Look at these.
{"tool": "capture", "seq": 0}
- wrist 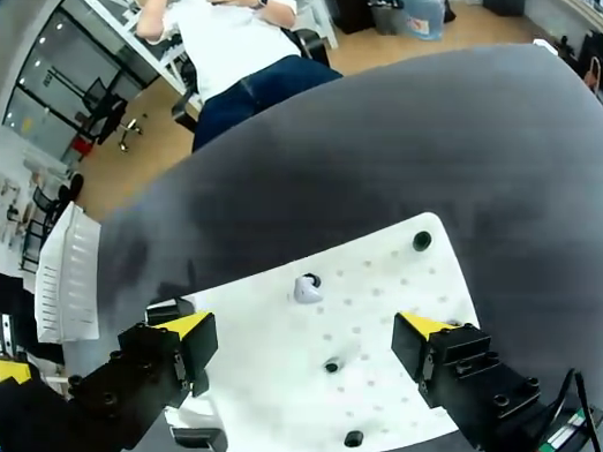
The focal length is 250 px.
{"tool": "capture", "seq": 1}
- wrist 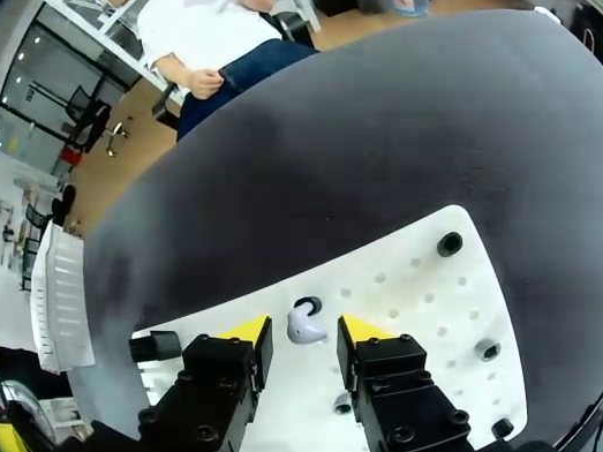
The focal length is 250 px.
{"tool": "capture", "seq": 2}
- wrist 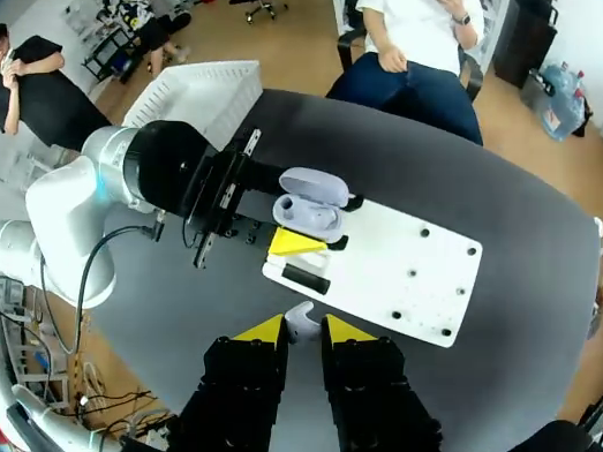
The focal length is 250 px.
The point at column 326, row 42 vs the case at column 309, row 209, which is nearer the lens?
The case at column 309, row 209.
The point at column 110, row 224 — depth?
18.5 in.
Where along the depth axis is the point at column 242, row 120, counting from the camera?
18.1 in.
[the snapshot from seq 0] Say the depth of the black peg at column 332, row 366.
5.4 in.
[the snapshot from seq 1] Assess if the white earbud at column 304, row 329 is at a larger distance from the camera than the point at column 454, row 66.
No.
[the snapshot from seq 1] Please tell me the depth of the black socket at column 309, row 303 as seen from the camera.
4.7 in.
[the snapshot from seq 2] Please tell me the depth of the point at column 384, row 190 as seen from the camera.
14.0 in.
